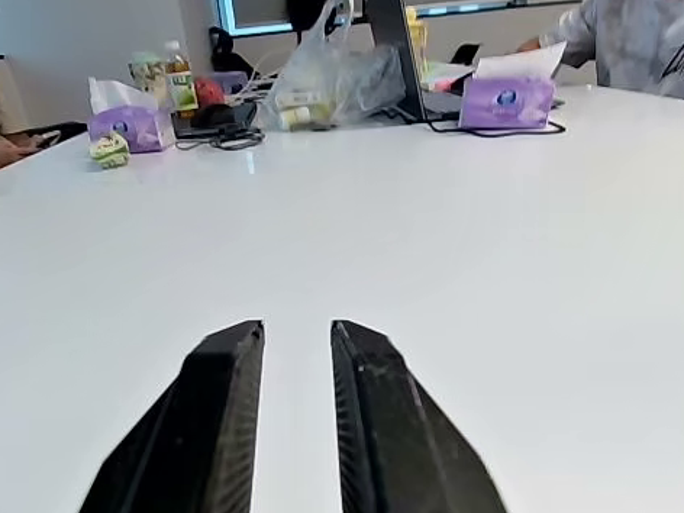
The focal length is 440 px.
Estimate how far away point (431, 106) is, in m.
0.789
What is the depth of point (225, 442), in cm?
6.1
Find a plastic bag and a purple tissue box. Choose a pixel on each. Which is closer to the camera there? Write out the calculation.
Plastic bag: pixel (331, 86), depth ≈ 76.8 cm
Purple tissue box: pixel (505, 102), depth ≈ 64.4 cm
Comparison: 64.4 < 76.8
Answer: purple tissue box
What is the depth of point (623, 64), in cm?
98.6
